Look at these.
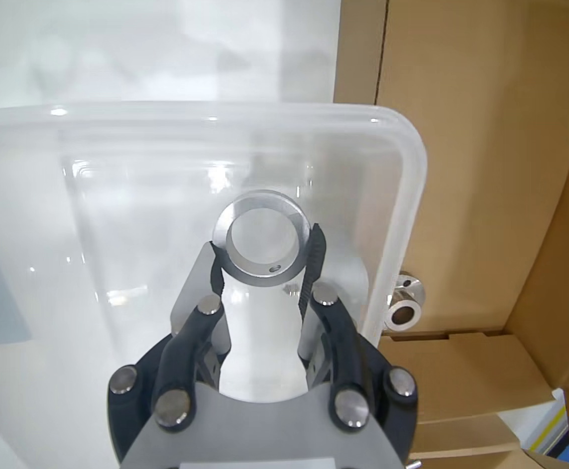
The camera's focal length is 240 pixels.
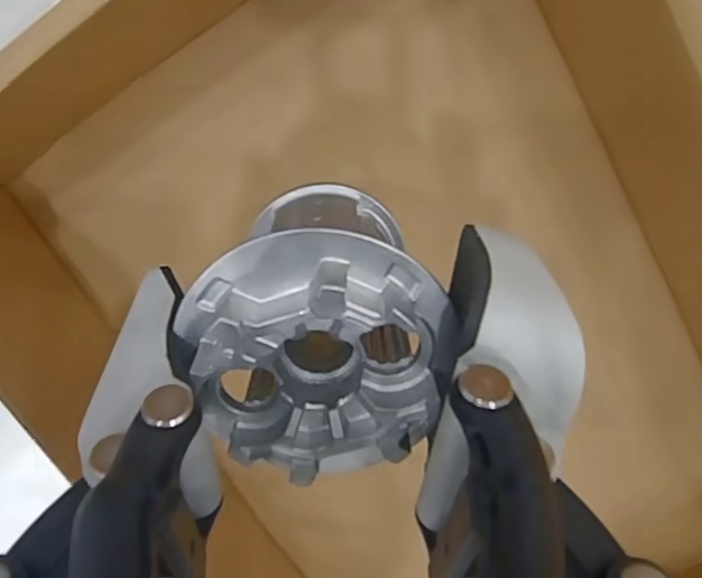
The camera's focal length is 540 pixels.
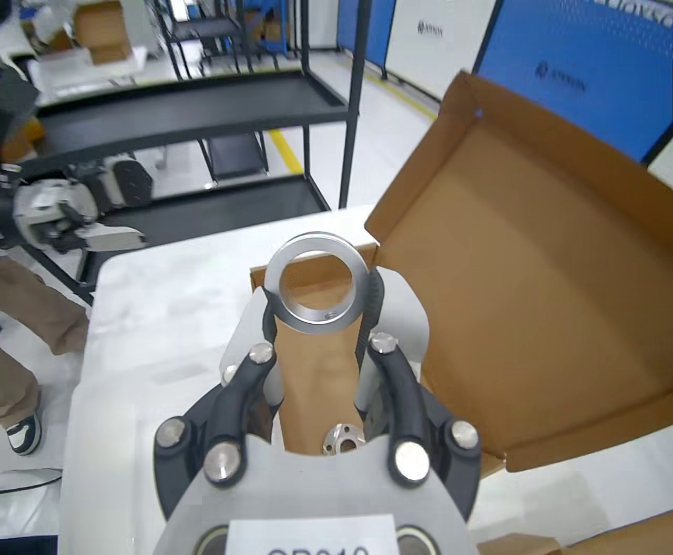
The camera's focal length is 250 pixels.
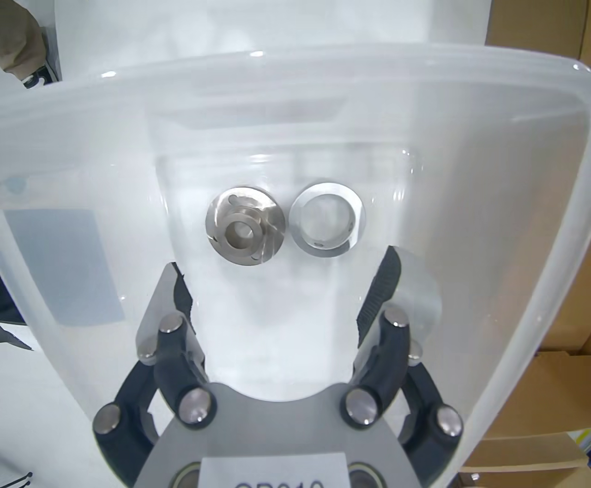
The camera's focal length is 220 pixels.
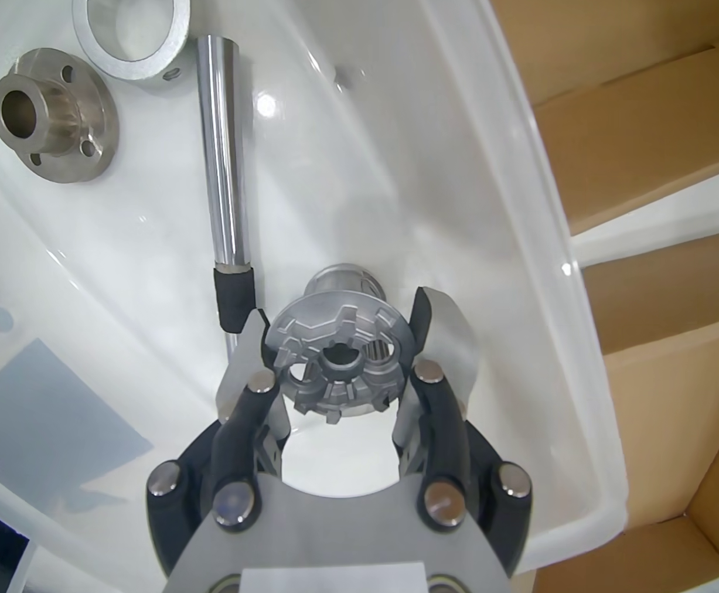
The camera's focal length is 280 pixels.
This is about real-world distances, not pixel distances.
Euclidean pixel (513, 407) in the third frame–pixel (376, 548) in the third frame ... 0.259 meters
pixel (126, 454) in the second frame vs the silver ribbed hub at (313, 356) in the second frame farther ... The silver ribbed hub at (313, 356) in the second frame
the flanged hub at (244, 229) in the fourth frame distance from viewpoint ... 0.158 meters
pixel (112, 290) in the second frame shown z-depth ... 0.224 meters
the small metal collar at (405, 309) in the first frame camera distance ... 0.205 meters
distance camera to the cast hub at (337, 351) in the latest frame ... 0.110 meters
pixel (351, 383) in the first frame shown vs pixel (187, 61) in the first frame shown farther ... Pixel (187, 61) in the first frame shown
